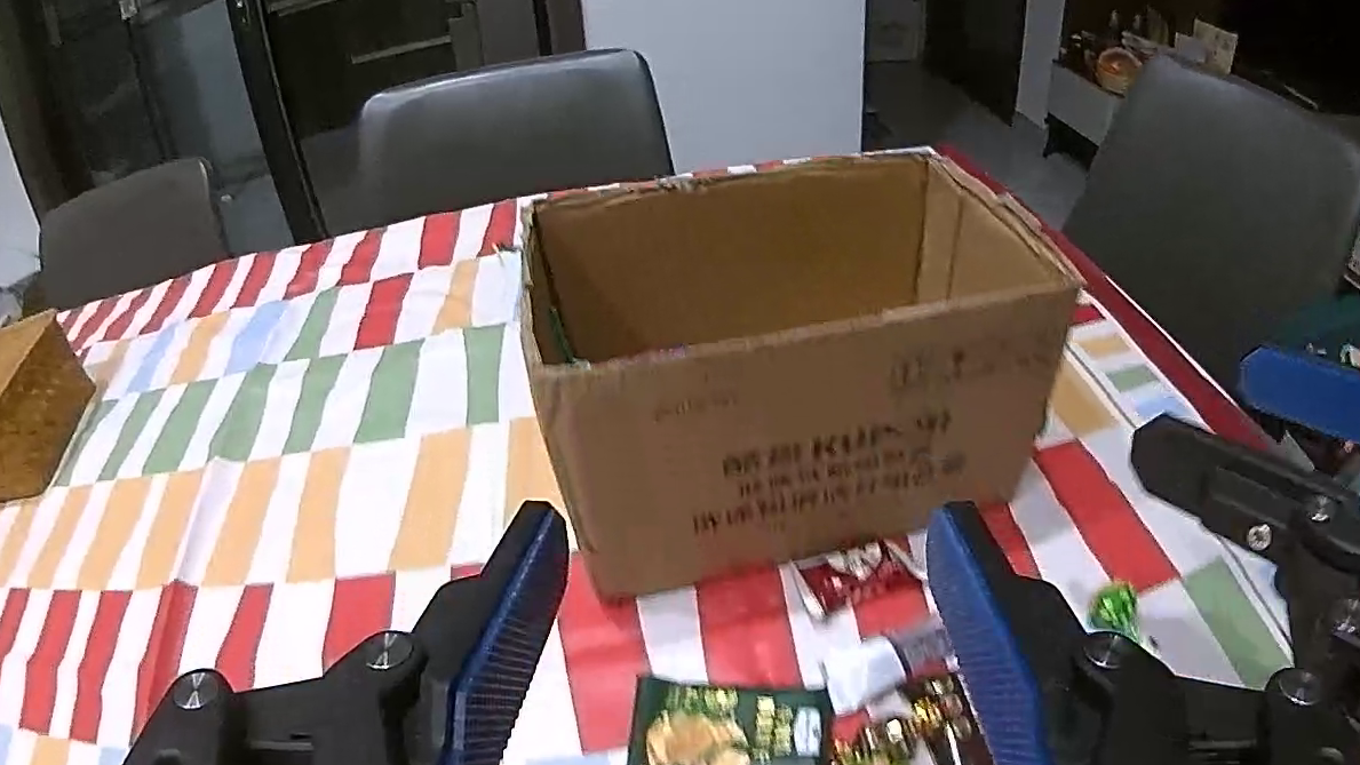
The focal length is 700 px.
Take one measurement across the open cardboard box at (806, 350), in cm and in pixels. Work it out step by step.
True span: about 20.3 cm
Edges: (770, 164), (846, 548)
Apparent span = sqrt((846 - 770)^2 + (548 - 164)^2) = 391 px
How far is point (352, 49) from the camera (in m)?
2.78
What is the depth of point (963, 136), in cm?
266.7
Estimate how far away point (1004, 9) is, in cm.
263.2
